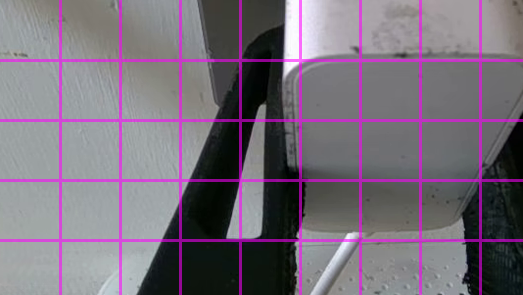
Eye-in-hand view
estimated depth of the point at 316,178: 9.7 cm
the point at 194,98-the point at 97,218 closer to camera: the point at 194,98
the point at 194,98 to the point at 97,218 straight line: 6.0 cm
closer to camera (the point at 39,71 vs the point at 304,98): the point at 304,98
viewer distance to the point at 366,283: 21.4 cm
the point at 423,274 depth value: 21.5 cm
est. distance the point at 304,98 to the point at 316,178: 2.1 cm
